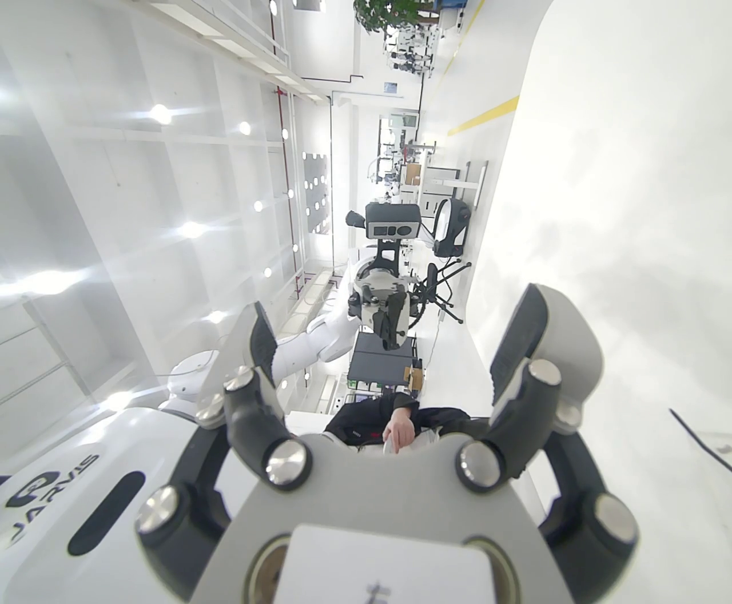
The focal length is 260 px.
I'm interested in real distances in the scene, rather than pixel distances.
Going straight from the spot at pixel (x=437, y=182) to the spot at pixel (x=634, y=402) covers 2.80 meters.
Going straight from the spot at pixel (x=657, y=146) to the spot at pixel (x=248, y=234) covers 6.03 meters.
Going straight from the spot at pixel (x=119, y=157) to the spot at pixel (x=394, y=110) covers 5.23 meters.
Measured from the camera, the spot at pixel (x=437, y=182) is 2.72 meters away.
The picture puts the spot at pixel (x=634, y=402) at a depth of 0.20 meters.
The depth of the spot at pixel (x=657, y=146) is 0.20 meters.
